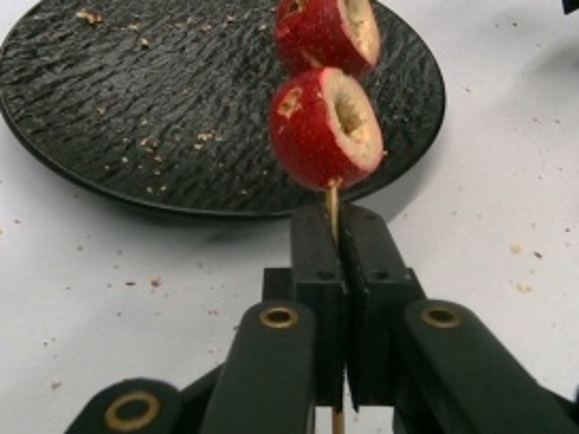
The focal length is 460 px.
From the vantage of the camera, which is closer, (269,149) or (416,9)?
(269,149)

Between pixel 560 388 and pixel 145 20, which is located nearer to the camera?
pixel 560 388

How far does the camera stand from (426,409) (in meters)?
0.067

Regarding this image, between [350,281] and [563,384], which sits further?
[563,384]

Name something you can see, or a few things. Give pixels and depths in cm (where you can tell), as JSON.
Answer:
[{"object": "plate", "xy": [111, 90], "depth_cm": 21.2}, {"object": "skewer", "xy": [331, 203]}]

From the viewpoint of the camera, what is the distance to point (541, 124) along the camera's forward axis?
10.00 inches

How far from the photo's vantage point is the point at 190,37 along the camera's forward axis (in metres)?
0.251

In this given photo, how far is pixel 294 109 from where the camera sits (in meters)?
0.087

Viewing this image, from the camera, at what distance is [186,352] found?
15.1cm

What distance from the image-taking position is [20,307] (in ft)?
0.506

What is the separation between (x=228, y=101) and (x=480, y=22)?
0.208 metres

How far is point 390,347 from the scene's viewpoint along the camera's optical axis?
0.077 m

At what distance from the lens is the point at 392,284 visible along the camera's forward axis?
7.5 cm

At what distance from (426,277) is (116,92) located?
159 mm

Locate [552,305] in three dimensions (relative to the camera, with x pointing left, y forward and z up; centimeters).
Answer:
(-10.2, 17.9, -3.4)

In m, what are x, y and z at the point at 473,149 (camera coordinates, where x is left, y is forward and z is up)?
(-0.093, 0.234, 0.034)

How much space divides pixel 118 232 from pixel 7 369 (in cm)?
5.9

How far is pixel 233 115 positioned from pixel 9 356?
0.131 metres
